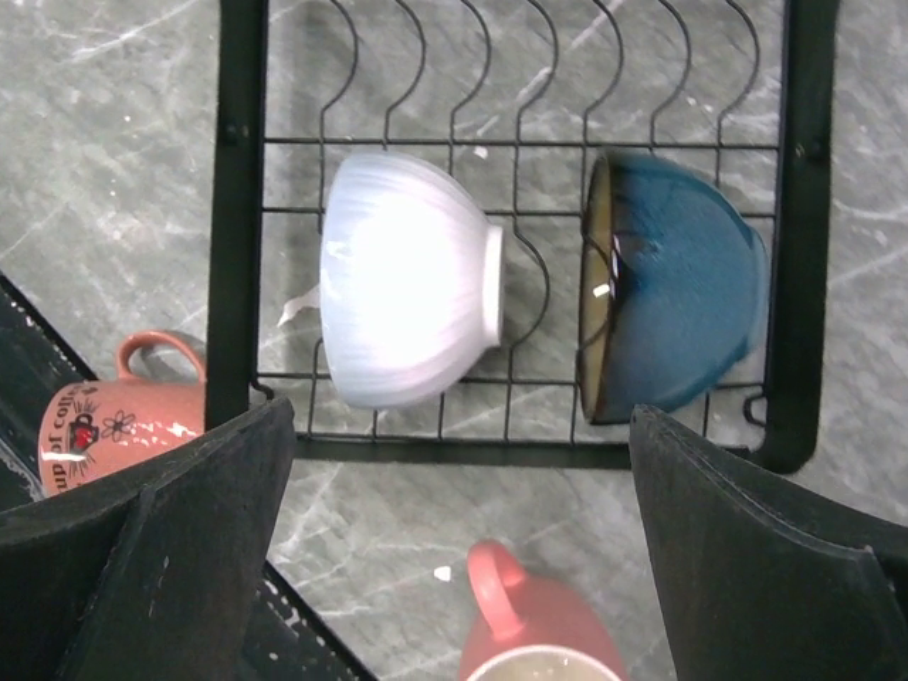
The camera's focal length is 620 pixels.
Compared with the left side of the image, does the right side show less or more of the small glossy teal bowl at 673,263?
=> more
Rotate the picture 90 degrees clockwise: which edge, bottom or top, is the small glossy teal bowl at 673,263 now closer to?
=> bottom
